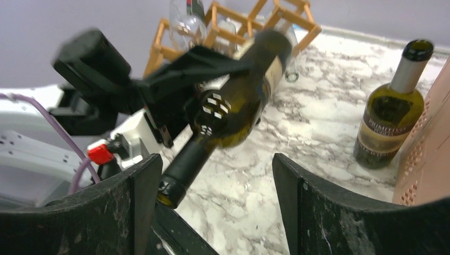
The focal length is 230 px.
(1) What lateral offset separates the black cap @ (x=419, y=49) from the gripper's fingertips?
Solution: right: 235 mm
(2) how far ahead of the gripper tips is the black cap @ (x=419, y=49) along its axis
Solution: 164 mm
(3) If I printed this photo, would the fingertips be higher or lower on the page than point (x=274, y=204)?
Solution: higher
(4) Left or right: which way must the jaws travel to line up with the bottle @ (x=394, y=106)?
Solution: right
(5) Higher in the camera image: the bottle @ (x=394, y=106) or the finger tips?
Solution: the bottle @ (x=394, y=106)
